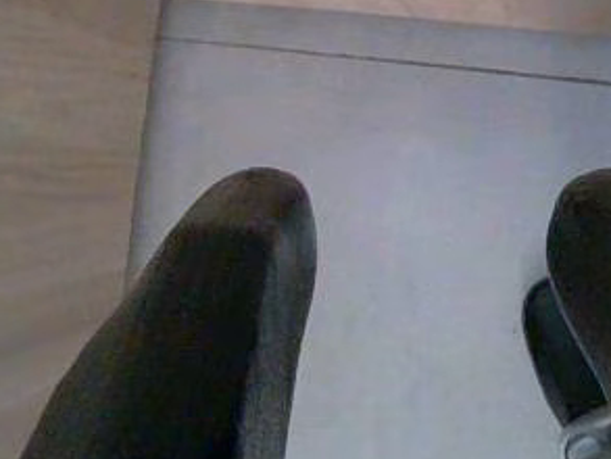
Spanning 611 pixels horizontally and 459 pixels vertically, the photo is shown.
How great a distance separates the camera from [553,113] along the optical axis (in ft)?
2.136

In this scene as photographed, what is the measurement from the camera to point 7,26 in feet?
1.736

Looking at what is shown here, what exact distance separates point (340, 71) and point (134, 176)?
0.198 metres

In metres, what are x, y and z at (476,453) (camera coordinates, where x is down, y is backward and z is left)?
(0.182, -0.698, -0.140)

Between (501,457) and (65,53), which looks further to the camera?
(501,457)

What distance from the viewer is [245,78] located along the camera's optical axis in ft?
2.343

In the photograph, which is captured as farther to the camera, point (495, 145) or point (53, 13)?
point (495, 145)

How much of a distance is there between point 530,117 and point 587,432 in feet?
0.893

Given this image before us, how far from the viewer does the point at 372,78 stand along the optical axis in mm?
687

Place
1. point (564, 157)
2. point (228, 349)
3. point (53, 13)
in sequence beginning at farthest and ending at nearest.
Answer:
1. point (564, 157)
2. point (53, 13)
3. point (228, 349)

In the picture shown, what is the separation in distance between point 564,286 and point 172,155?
656mm

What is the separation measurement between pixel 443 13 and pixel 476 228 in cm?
18.1

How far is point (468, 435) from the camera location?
698 millimetres

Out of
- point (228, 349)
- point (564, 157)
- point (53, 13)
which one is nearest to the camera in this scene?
point (228, 349)

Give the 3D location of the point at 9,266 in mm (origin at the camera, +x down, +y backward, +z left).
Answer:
(23, -585, 195)

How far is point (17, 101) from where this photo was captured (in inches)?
21.84

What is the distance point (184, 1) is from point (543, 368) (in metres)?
0.422

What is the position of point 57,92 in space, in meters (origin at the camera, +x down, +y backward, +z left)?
(-0.096, -0.597, 0.171)

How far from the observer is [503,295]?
2.221 feet

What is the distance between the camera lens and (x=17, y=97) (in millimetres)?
554

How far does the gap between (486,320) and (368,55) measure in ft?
0.776

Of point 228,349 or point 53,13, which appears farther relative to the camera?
point 53,13

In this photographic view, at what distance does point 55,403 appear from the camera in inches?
2.76
